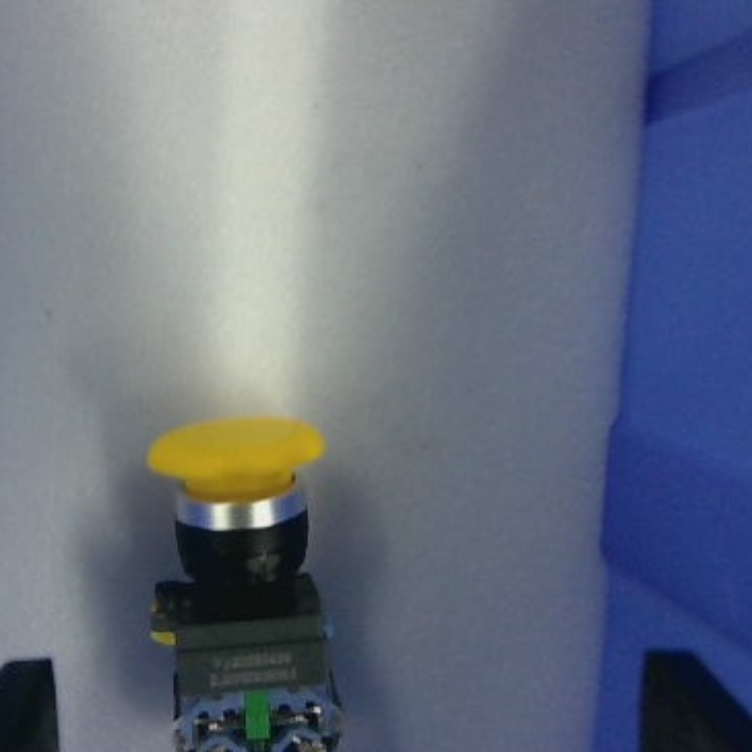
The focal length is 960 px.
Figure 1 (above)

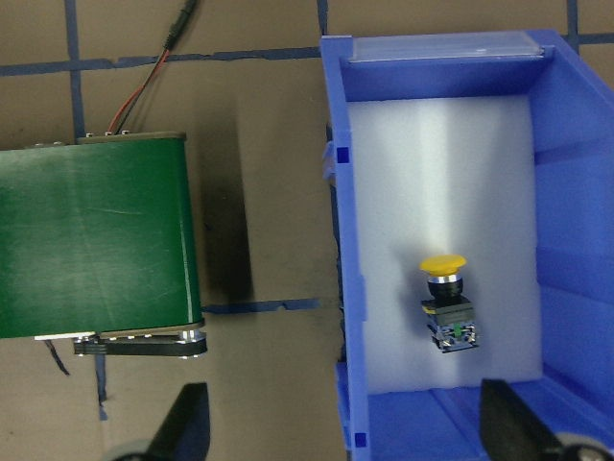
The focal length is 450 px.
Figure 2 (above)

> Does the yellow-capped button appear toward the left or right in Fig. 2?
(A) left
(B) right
(B) right
